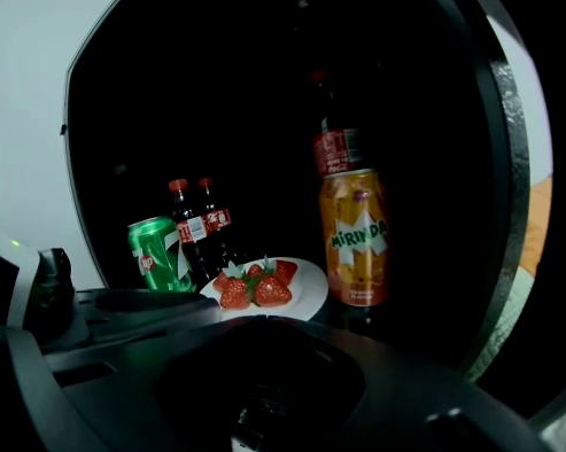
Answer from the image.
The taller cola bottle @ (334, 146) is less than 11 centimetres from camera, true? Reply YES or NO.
NO.
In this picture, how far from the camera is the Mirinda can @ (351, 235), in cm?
12.0 centimetres.
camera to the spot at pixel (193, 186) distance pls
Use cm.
26.1 centimetres.
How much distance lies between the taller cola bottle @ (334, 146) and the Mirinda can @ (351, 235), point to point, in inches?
3.8 inches.
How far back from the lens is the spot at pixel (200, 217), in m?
0.232 metres.
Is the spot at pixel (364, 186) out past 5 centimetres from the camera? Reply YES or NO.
YES.
